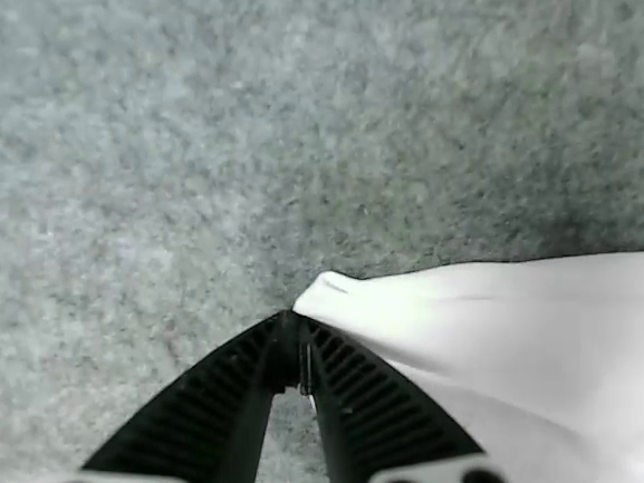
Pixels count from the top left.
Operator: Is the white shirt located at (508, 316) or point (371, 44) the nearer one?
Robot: point (371, 44)
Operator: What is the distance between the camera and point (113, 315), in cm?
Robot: 11.4 centimetres
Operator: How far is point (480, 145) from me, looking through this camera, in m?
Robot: 0.099 metres
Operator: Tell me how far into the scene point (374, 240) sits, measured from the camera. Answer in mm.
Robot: 107 millimetres
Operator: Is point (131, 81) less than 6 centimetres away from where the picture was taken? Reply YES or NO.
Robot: NO
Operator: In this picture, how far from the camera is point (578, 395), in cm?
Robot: 11.8 centimetres
